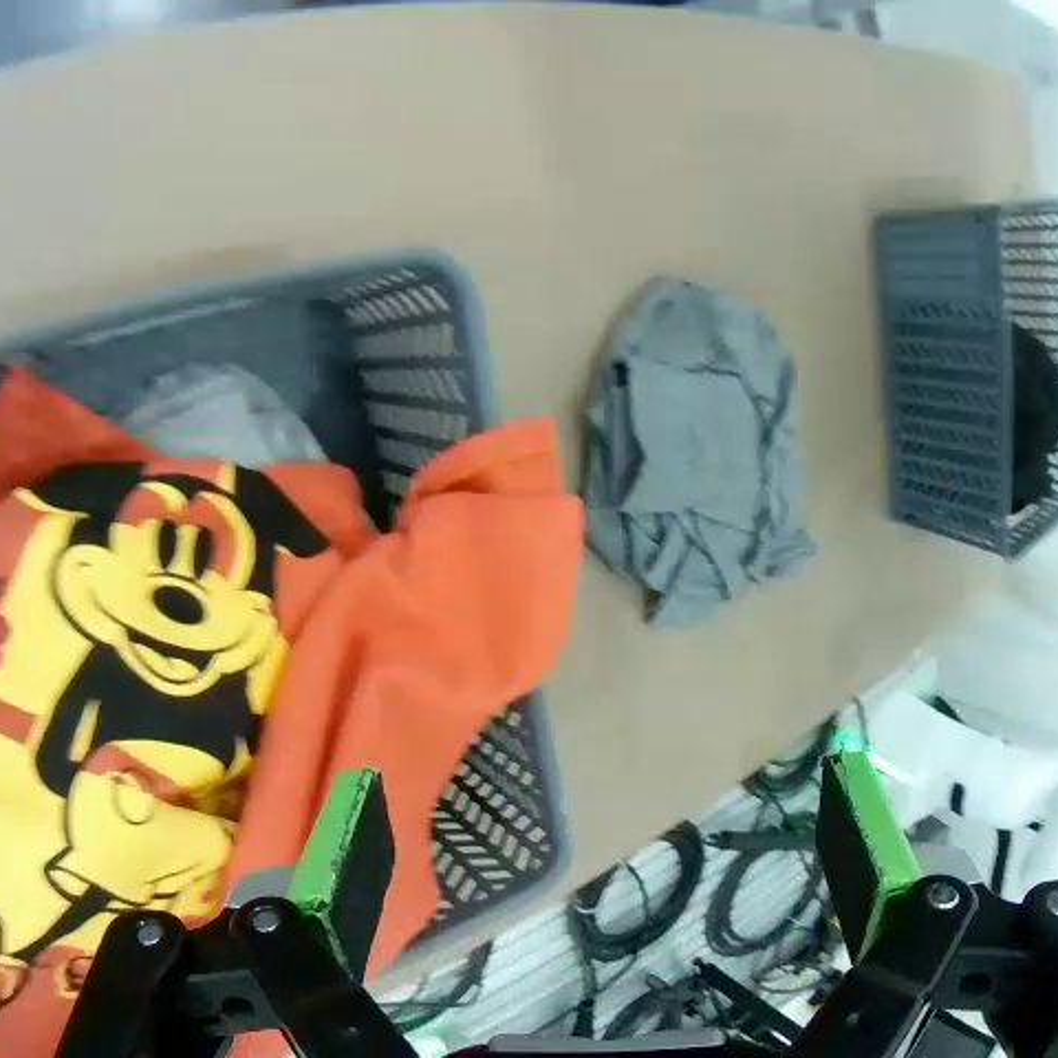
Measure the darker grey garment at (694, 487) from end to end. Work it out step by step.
Actual span: about 23.4 cm
Endpoints: (672, 279), (708, 615)
Span in the image = sqrt((708 - 672)^2 + (615 - 279)^2) = 338 px
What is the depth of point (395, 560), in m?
0.31
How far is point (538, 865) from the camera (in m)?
0.39
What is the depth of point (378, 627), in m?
0.30
